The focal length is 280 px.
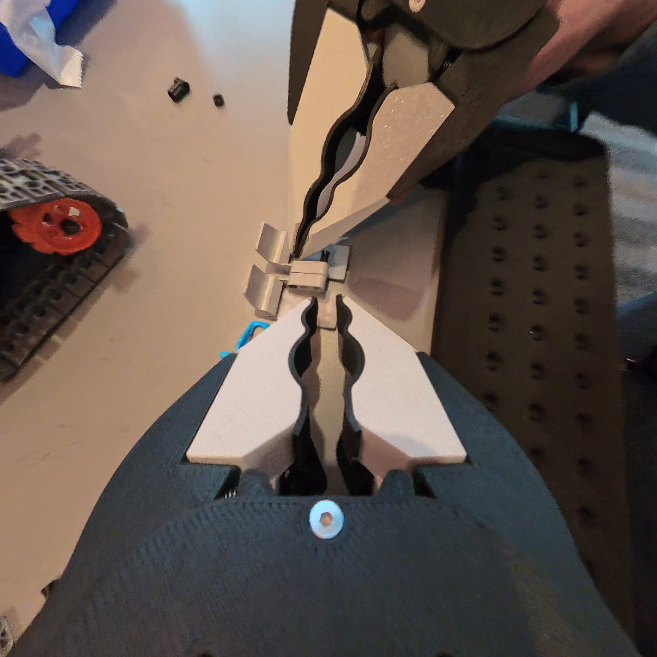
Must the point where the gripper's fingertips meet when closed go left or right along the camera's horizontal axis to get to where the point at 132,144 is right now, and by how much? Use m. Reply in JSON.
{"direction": "left", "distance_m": 0.140}

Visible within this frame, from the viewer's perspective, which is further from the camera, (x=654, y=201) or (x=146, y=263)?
(x=654, y=201)

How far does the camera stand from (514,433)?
5.44 inches

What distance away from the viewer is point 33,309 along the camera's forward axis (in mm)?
157

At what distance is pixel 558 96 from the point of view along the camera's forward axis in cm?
20.2

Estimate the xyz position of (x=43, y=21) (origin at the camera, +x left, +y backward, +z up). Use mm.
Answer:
(195, -189, 211)

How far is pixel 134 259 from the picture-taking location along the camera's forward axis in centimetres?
17.5

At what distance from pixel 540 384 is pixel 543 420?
0.018 m

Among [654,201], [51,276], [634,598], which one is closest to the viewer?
[634,598]

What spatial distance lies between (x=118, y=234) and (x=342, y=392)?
0.169 metres

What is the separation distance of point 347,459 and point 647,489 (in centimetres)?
13.9

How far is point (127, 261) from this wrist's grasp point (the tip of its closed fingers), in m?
0.132

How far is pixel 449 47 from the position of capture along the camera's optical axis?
10.0 cm

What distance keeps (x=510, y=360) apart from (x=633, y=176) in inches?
91.84

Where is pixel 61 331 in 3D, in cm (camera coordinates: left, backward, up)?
(15.7, -16.2, -0.2)

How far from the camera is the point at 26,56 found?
8.09 inches

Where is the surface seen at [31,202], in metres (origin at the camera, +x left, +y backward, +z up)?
(0.132, -0.122, 0.056)

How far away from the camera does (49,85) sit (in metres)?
0.207

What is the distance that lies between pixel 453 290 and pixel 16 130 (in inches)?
12.61

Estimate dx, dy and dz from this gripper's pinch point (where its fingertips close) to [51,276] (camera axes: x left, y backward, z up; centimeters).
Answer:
(16.5, -1.3, 1.5)

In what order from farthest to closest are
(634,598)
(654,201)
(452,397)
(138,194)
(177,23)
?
(654,201), (177,23), (138,194), (634,598), (452,397)

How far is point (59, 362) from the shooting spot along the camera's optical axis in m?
0.158

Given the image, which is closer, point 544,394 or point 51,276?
point 544,394

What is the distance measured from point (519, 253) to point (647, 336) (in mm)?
82

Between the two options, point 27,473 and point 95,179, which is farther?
point 95,179

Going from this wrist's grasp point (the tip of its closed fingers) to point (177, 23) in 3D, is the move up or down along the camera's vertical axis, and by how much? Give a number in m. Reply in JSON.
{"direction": "up", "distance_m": 0.236}

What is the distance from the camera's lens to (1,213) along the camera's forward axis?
0.461 ft
